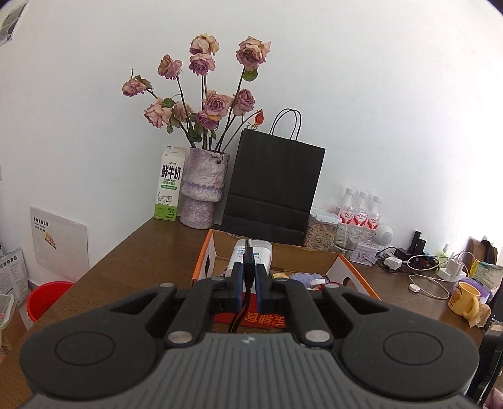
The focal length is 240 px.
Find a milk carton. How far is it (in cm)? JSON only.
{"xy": [173, 158], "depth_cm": 67.4}
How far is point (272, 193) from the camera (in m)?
0.686
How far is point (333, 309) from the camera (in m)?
0.079
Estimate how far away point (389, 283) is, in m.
0.592
